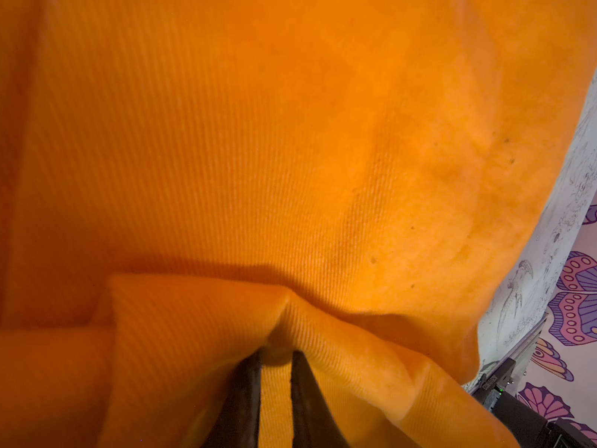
How far does the point at x=337, y=180 lie from the point of view of this shot in inches?
The range from the camera to the point at x=337, y=180 is 3.1 inches.
How far does the point at x=376, y=297 lie from the point of view of this shot in inches?
The range from the camera to the point at x=376, y=297 is 4.2 inches.
How far does the point at x=453, y=99 lie from the point of view of this shot in inches?
The range from the camera to the point at x=453, y=99 is 3.5 inches.
